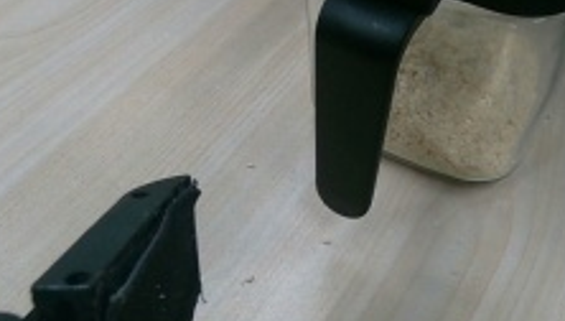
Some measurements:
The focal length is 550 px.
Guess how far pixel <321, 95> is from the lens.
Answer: 122 mm.
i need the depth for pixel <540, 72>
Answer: 134 mm.
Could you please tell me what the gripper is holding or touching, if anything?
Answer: Nothing that can be seen.
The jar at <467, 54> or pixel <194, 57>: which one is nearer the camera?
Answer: The jar at <467, 54>.
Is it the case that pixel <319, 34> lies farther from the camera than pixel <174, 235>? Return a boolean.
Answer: True
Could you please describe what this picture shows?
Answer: A clear container with a black handle, partly filled with a beige, grainy substance, stands on a light wood-grain surface, with a black gripper finger at the lower left.
